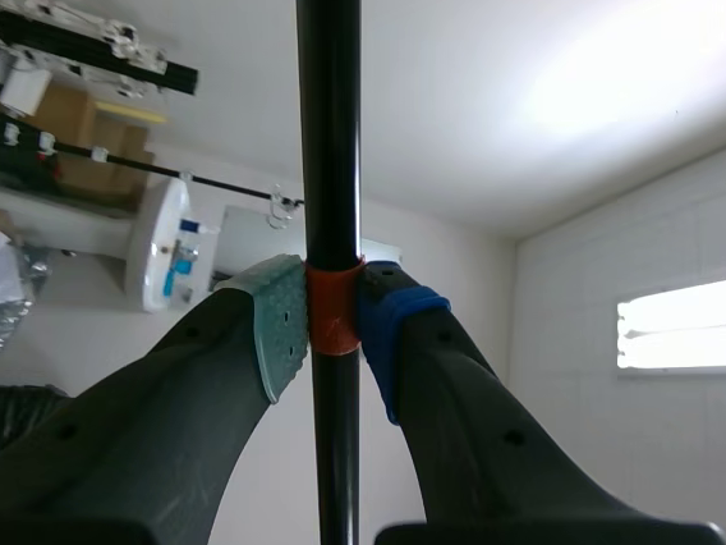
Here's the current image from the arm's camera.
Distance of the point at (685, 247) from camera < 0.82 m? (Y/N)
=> N
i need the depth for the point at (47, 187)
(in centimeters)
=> Maybe 215.2 cm.
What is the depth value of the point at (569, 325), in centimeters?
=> Looks like 240.5 cm.
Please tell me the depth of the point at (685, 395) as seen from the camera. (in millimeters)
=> Around 1728 mm.
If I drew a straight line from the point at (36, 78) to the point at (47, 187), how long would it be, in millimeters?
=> Roughly 578 mm.
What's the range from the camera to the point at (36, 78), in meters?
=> 1.714 m, roughly.
